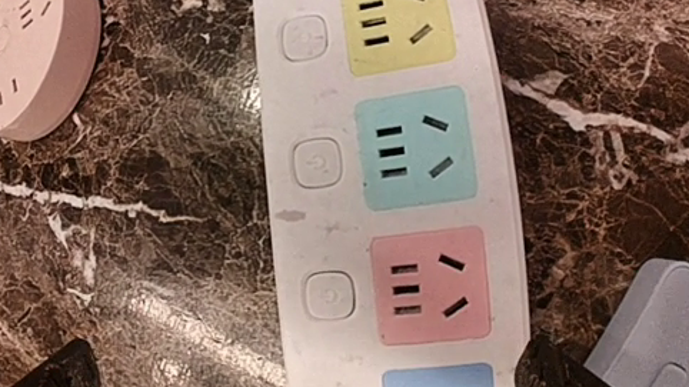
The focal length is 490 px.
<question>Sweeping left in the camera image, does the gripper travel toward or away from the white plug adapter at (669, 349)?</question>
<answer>away from</answer>
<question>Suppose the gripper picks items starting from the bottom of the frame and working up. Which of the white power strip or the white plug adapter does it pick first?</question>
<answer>the white plug adapter</answer>
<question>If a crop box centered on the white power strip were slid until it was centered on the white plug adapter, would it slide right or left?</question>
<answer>right</answer>
